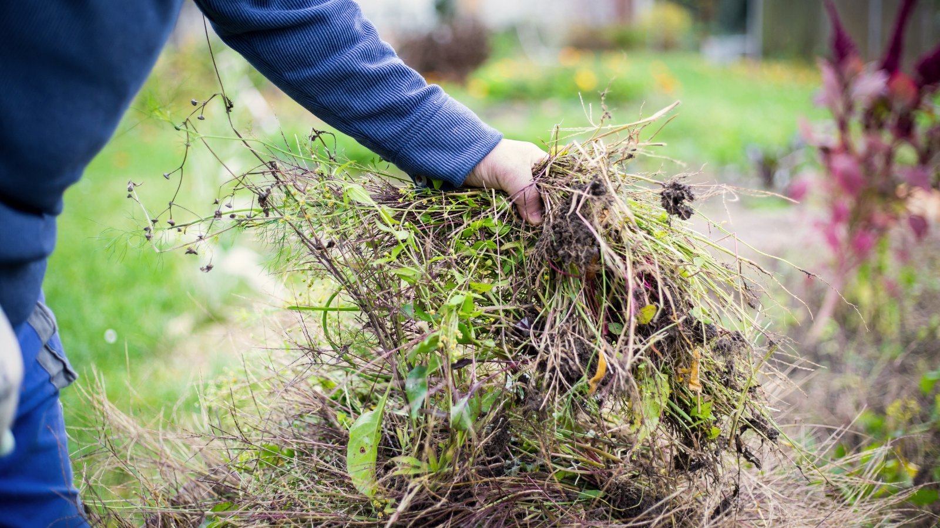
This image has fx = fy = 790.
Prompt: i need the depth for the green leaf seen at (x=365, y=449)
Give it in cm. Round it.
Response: About 71 cm.

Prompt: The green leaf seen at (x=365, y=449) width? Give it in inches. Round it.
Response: About 1 in.

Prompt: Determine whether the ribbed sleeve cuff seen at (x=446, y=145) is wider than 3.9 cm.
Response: Yes.

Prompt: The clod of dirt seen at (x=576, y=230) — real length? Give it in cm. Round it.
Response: About 9 cm.

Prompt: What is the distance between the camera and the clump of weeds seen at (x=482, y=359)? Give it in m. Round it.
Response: About 0.74 m.

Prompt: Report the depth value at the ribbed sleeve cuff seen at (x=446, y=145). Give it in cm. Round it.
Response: About 76 cm.

